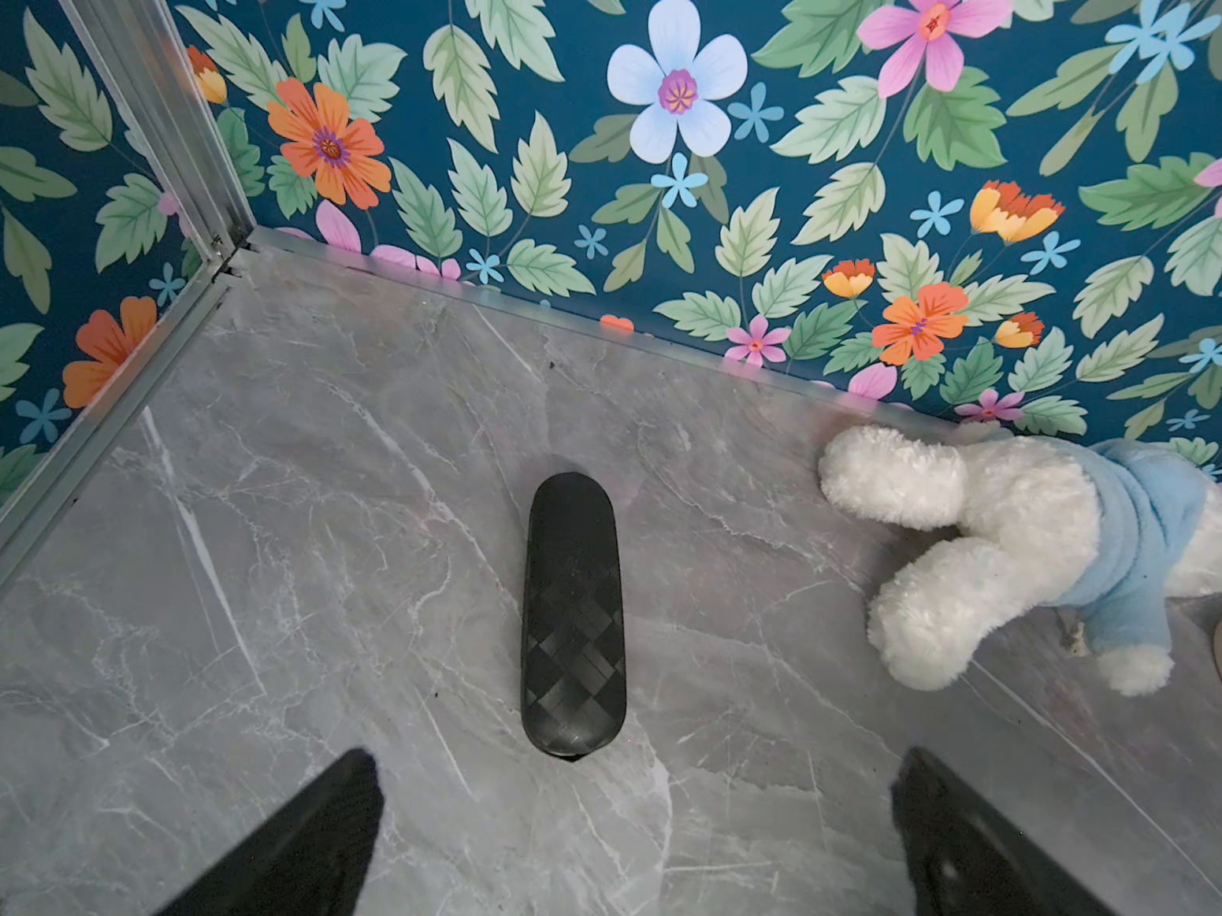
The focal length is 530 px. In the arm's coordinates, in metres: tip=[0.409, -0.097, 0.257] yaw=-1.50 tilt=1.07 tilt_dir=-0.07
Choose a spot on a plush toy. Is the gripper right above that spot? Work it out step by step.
Plush toy: at (1105, 526)
Where the gripper would land: (542, 824)
Error right in the image ≈ 0.346 m
Error up in the image ≈ 0.155 m
Image right, in the arm's axes = (cos(yaw), sin(yaw)) = (cos(-1.50), sin(-1.50)) = (0.071, -0.997)
Image up, in the arm's axes = (-sin(yaw), cos(yaw)) = (0.997, 0.071)
Move = error right * image right + error up * image up = 0.346 * (0.071, -0.997) + 0.155 * (0.997, 0.071) = (0.179, -0.334) m
New position = tip + move = (0.409, -0.097) + (0.179, -0.334) = (0.588, -0.431) m
Length of the move = sqrt(0.179^2 + (-0.334)^2) = 0.379 m
Lined up (within 0.02 m)? 0.379 >= 0.02, so no
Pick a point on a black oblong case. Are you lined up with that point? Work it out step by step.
Black oblong case: at (573, 691)
Where the gripper would land: (542, 824)
Error right in the image ≈ 0.009 m
Error up in the image ≈ 0.058 m
Image right, in the arm's axes = (cos(yaw), sin(yaw)) = (cos(-1.50), sin(-1.50)) = (0.071, -0.997)
Image up, in the arm's axes = (-sin(yaw), cos(yaw)) = (0.997, 0.071)
Move = error right * image right + error up * image up = 0.009 * (0.071, -0.997) + 0.058 * (0.997, 0.071) = (0.058, -0.005) m
New position = tip + move = (0.409, -0.097) + (0.058, -0.005) = (0.467, -0.102) m
Length of the move = sqrt(0.058^2 + (-0.005)^2) = 0.058 m
Lined up (within 0.02 m)? 0.058 >= 0.02, so no
